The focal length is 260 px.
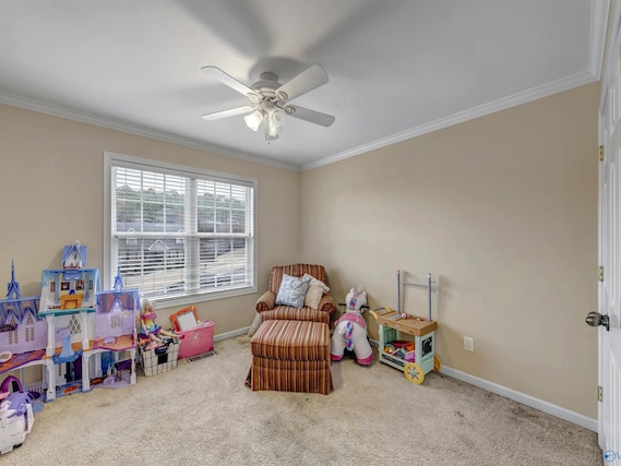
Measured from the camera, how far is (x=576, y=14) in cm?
142

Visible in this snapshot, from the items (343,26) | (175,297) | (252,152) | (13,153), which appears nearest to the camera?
(343,26)

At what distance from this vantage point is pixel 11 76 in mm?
1801

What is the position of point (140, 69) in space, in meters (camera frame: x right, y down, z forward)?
(-1.19, -1.14, 1.77)

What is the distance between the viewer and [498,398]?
2.22 meters

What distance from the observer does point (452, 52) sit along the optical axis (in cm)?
169

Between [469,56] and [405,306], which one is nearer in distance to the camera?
[469,56]

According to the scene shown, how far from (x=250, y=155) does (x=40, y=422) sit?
3245 millimetres

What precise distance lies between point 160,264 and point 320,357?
2063 mm

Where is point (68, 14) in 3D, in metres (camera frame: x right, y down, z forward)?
(-1.28, -1.15, 1.32)

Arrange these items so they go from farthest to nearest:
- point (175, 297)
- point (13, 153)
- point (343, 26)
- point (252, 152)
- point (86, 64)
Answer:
point (252, 152)
point (175, 297)
point (13, 153)
point (86, 64)
point (343, 26)

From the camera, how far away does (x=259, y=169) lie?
377 centimetres

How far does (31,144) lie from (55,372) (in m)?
1.95

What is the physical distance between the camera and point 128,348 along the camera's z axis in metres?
2.29

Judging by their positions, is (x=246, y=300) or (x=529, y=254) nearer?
(x=529, y=254)

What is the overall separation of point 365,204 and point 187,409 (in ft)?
8.99

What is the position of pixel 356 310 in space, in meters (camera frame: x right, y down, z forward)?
(0.52, 0.90, 3.06)

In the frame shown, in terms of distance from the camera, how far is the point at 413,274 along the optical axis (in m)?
2.86

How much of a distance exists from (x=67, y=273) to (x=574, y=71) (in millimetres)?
4190

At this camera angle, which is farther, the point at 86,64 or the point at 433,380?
the point at 433,380

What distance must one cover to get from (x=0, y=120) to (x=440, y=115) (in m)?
3.80

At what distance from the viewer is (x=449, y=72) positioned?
1890 millimetres

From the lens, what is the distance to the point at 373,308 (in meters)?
3.21
